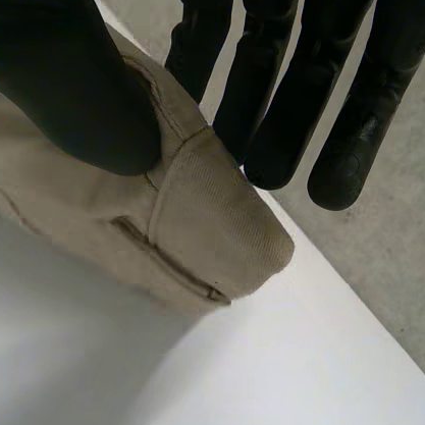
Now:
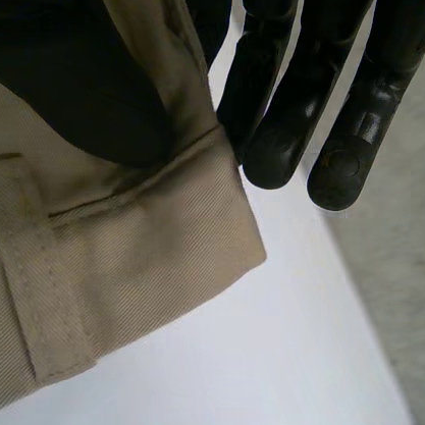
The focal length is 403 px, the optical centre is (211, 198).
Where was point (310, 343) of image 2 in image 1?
[363, 419]
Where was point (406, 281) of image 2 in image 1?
out of view
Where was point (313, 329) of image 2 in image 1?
[363, 403]
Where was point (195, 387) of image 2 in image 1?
out of view
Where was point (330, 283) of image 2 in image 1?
[373, 350]
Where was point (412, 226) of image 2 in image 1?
out of view
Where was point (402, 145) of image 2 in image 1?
[398, 202]
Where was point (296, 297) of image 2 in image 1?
[336, 374]
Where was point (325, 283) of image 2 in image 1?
[367, 352]
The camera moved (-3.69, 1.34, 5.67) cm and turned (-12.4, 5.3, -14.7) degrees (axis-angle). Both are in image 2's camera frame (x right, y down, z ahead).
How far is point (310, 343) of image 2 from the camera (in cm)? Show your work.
Match in image 1: (363, 419)
Lens distortion: small
With the camera's turn undone = (363, 419) rotated by (12.4, -5.3, 14.7) degrees = (267, 336)
Shift in x = 267 - 310 = -43 px
Pixels from centre = 267 - 211 = 56 px
Depth = (focal length · move right - pixels from centre · move ahead) / shift = (403 · (-3.69) - 56 · 5.67) / (-43) = (-1487.07 - 317.52) / (-43) = -1804.59 / (-43) = 42.0 cm
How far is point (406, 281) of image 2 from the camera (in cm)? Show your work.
Match in image 1: out of view, so can't triangulate
Depth by eye ≈ 58.4 cm
